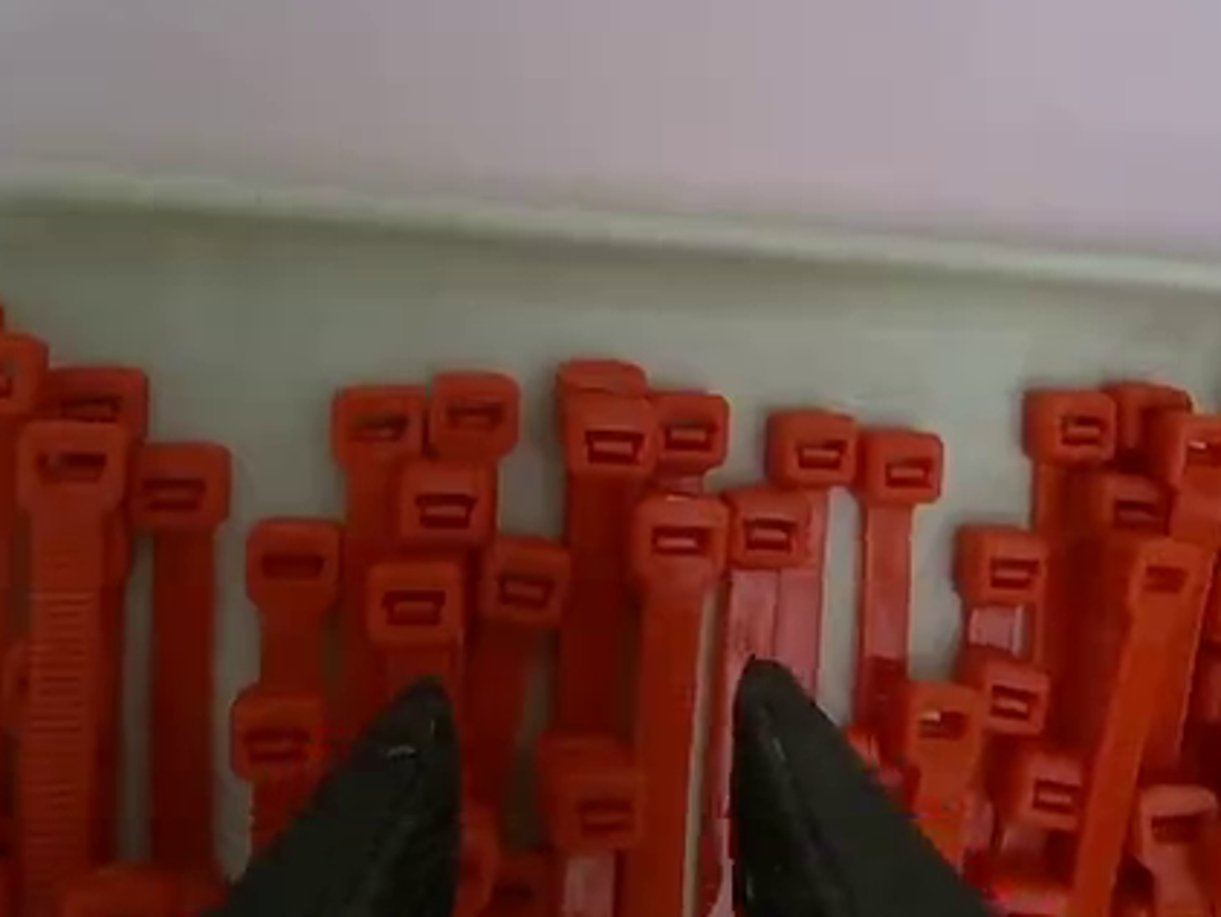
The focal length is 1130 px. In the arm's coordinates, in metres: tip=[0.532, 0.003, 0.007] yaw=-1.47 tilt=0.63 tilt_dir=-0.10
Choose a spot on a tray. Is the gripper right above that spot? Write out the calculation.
Tray: pixel (258, 302)
Going straight down, the gripper lands at: (568, 686)
Error right in the picture ≈ -0.032 m
Error up in the picture ≈ 0.039 m
Picture right, in the arm's axes = (cos(yaw), sin(yaw)) = (cos(-1.47), sin(-1.47)) = (0.101, -0.995)
Picture up, in the arm's axes = (-sin(yaw), cos(yaw)) = (0.995, 0.101)
Move = error right × picture right + error up × picture up = -0.032 × (0.101, -0.995) + 0.039 × (0.995, 0.101) = (0.036, 0.036) m
New position = tip + move = (0.532, 0.003) + (0.036, 0.036) = (0.568, 0.039) m
Distance to move = √(0.036² + 0.036²) = 0.051 m
Lined up (within 0.02 m)? 0.051 ≥ 0.02, so no
